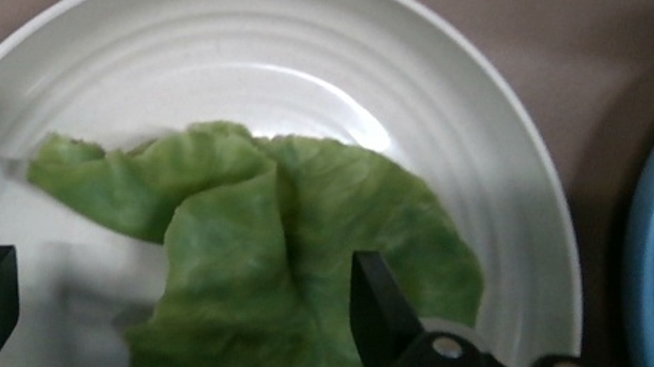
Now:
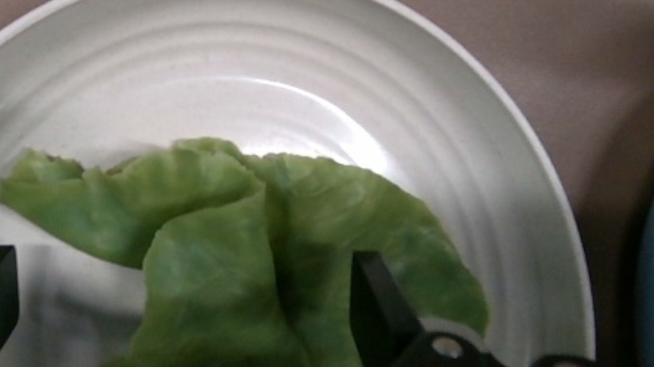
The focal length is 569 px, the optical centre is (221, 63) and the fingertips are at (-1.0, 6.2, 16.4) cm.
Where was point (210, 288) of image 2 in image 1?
[226, 260]
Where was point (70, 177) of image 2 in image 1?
[94, 159]
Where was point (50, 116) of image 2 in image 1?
[73, 101]
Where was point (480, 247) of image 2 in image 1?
[476, 224]
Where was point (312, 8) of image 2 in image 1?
out of view
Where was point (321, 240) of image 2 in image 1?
[328, 215]
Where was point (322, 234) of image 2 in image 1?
[329, 209]
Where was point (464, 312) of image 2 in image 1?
[461, 281]
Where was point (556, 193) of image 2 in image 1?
[548, 173]
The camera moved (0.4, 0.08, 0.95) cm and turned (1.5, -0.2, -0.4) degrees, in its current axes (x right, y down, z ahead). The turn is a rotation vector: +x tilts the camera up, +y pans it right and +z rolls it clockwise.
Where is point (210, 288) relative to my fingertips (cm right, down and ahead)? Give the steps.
In image 1: (226, 260)
Lens distortion: small
Corrected for the turn = (226, 260) rotated by (-1.5, 0.2, 0.4) degrees = (227, 277)
Parallax in x = 227 − 210 = 17 px
Pixels from centre = 227 − 221 = 6 px
Depth = (focal length × move right − pixels from centre × move ahead) ÷ parallax = (569 × 0.4 − 6 × 0.95) ÷ 17 = (227.6 − 5.7) ÷ 17 = 221.9 ÷ 17 = 13.1 cm
Right of the camera = (x − centre x) × depth ÷ focal length = (210 − 221) × 13.1 ÷ 569 = -0.3 cm
Down from the camera = (y − centre y) × depth ÷ focal length = (288 − 63) × 13.1 ÷ 569 = 5.2 cm
From the fingertips = (right, down, depth) − fingertips = (-0.3, 5.2, 13.1) − (-1.0, 6.2, 16.4) = (0.7, -1.0, -3.3) cm
If I closed now, would that point be between the fingertips? maybe
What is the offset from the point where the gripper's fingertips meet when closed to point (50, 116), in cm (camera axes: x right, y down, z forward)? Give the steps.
In image 1: (73, 101)
Lens distortion: small
Corrected for the turn = (73, 101) rotated by (-1.5, 0.2, 0.4) degrees = (75, 115)
Parallax in x = 75 − 50 = 25 px
Pixels from centre = 75 − 221 = -146 px
Depth = (focal length × move right − pixels from centre × move ahead) ÷ parallax = (569 × 0.4 − (-146) × 0.95) ÷ 25 = (227.6 − (-138.7)) ÷ 25 = 366.3 ÷ 25 = 14.7 cm
Right of the camera = (x − centre x) × depth ÷ focal length = (50 − 221) × 14.7 ÷ 569 = -4.4 cm
Down from the camera = (y − centre y) × depth ÷ focal length = (116 − 63) × 14.7 ÷ 569 = 1.4 cm
From the fingertips = (right, down, depth) − fingertips = (-4.4, 1.4, 14.7) − (-1.0, 6.2, 16.4) = (-3.4, -4.8, -1.7) cm
If I closed now, would that point be between the fingertips? no
